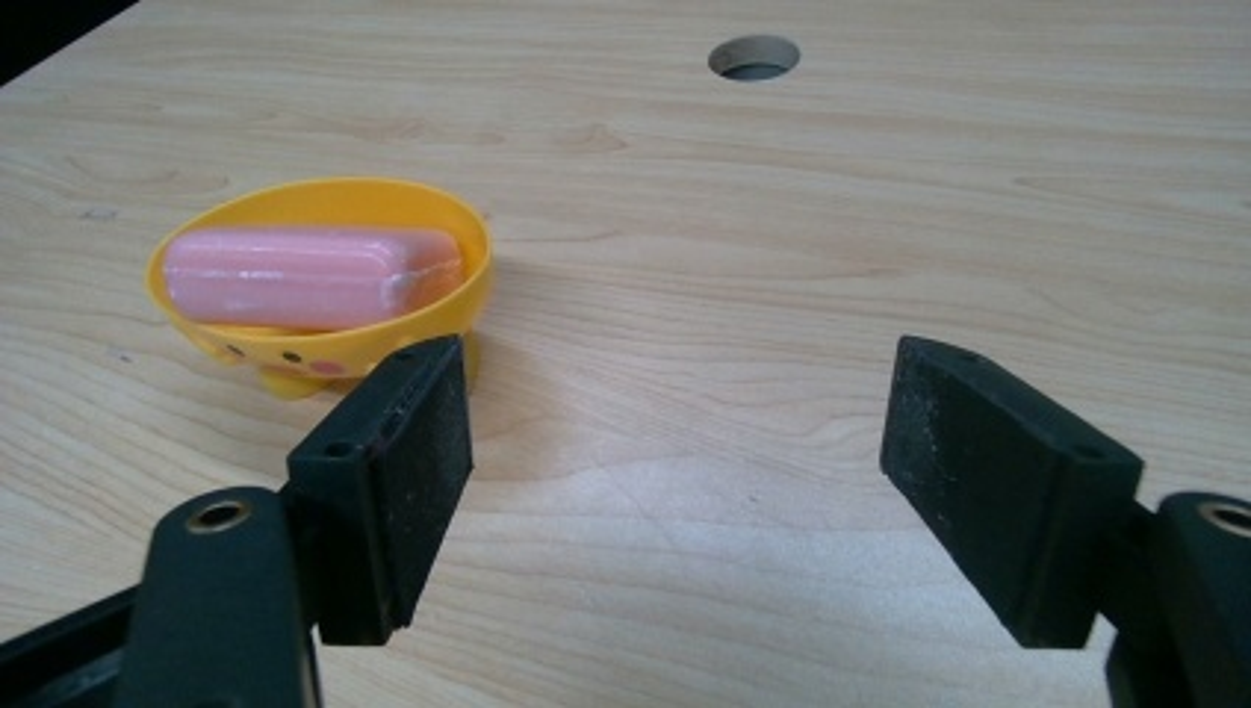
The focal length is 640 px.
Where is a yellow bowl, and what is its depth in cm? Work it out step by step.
Location: (302, 361)
Edge pixels: (178, 327), (481, 226)
Size in pixels = √((481 - 178)² + (327 - 226)²) = 319 px
Real size ≈ 9.9 cm
Distance from the camera = focal length · real size / size in pixels = 640 · 9.9 / 319 = 19.9 cm
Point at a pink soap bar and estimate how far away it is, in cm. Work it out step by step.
Location: (267, 275)
Edge pixels: (312, 225), (312, 328)
Size in pixels = 328 - 225 = 103 px
Real size ≈ 3.2 cm
Distance from the camera = focal length · real size / size in pixels = 640 · 3.2 / 103 = 19.9 cm
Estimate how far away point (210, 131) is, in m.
0.39
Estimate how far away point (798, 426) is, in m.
0.21
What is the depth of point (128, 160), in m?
0.38
